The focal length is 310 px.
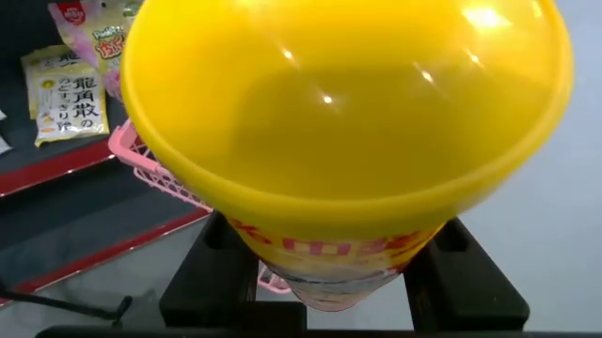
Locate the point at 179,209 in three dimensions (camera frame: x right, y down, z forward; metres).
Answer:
(-0.383, 0.126, 0.983)

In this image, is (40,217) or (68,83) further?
(40,217)

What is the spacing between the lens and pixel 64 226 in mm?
942

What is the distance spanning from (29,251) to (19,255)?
0.086 ft

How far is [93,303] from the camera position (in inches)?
37.46

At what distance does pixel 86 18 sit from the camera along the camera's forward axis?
54.7 cm

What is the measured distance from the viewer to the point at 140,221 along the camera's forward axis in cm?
96.4

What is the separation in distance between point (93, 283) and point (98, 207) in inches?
9.33

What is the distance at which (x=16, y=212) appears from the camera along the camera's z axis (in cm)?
94.4

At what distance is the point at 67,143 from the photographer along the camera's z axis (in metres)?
0.620

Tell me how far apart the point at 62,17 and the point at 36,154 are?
0.267m

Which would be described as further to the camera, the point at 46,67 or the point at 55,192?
the point at 55,192

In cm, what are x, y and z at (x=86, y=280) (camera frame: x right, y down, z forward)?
(-66.9, 34.5, 97.0)

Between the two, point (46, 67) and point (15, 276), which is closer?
point (46, 67)

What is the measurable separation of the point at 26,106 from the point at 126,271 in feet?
1.898

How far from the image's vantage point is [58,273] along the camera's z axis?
3.018 feet

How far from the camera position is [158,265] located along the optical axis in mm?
1015

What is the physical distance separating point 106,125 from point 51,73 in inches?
6.98

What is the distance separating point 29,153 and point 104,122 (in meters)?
0.146

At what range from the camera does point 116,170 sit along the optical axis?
39.89 inches

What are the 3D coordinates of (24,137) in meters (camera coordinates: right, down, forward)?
(-0.550, -0.066, 0.620)
